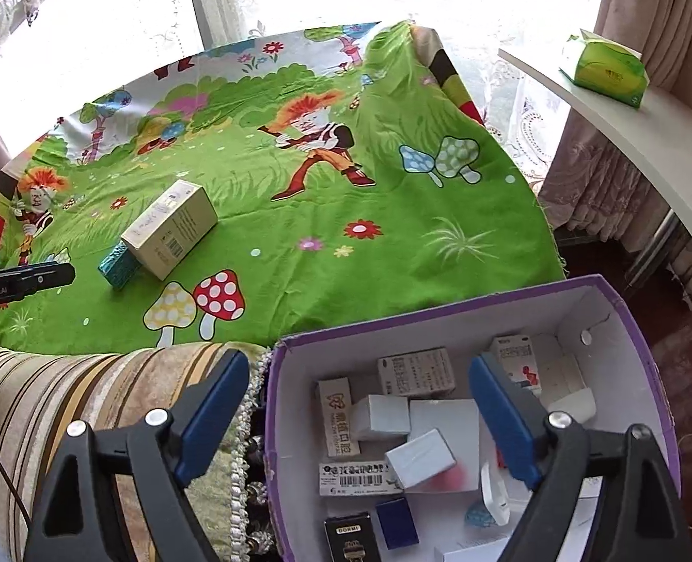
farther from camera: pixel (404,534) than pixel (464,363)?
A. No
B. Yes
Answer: A
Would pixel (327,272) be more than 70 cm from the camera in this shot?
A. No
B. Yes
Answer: A
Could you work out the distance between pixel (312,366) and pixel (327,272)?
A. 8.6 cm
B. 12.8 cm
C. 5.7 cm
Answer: A
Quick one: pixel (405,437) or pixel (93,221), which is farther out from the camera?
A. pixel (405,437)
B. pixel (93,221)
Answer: B
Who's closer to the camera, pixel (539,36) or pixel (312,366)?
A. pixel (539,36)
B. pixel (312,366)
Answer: B
